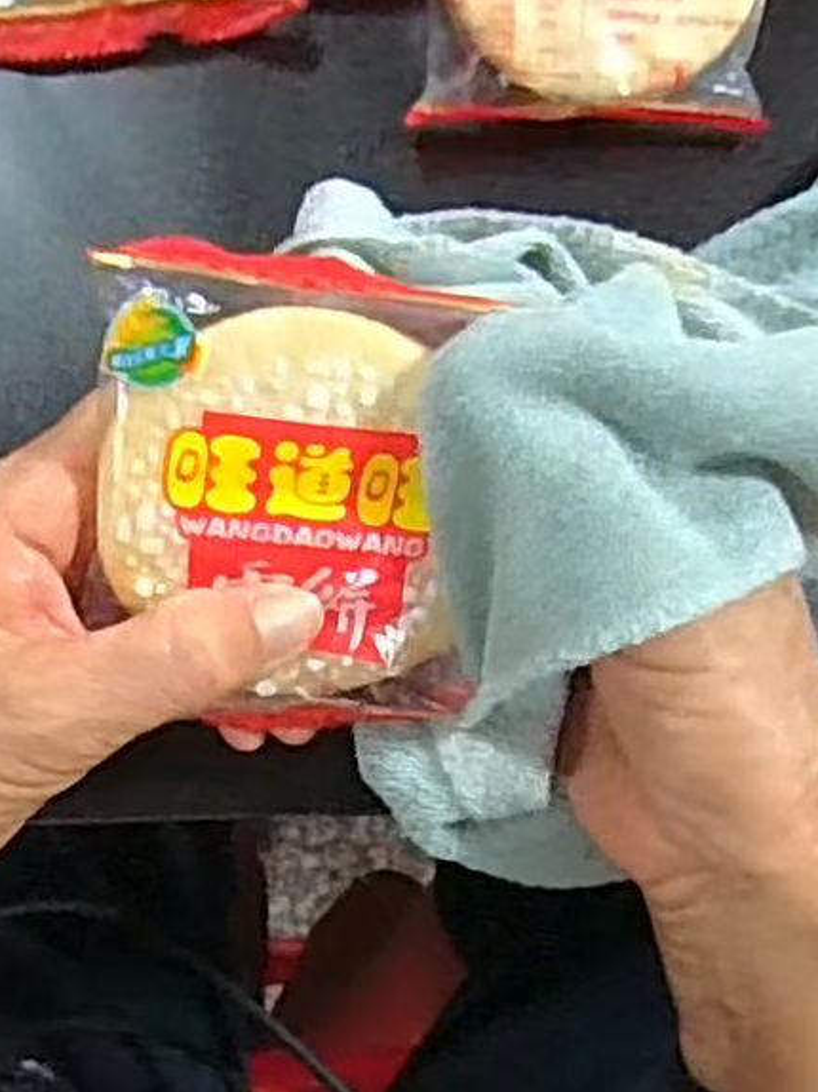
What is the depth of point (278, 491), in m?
0.247
